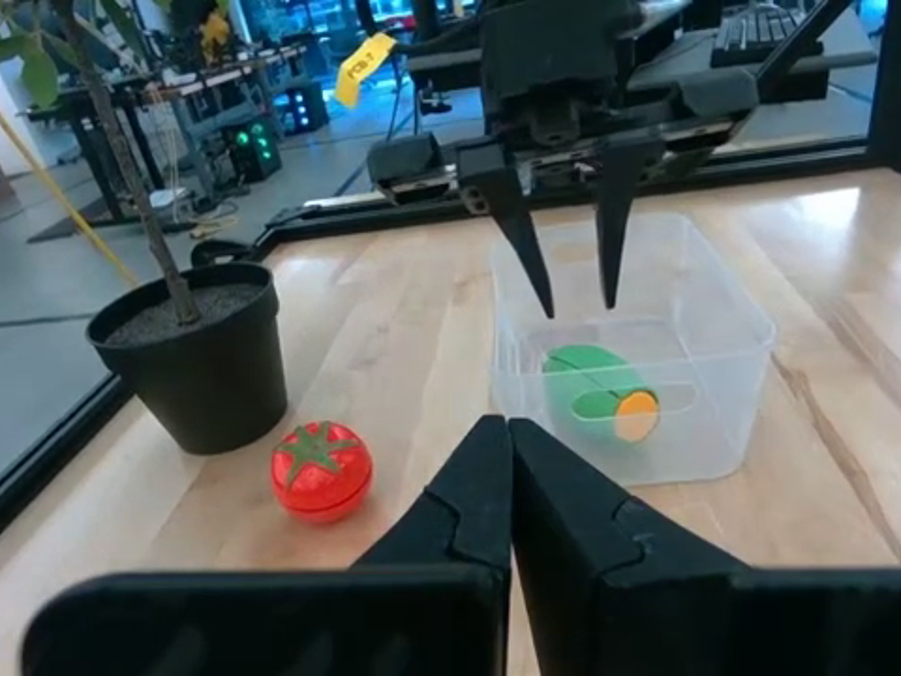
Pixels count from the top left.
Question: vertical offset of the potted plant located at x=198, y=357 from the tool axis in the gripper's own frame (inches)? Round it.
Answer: 3 down

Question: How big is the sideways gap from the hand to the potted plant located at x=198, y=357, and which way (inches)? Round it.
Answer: 7 to the left

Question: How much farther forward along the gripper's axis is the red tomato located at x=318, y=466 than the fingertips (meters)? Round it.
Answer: 0.18

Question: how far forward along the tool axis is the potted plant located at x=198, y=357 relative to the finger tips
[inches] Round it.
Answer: 9

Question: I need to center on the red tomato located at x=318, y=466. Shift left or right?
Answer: left

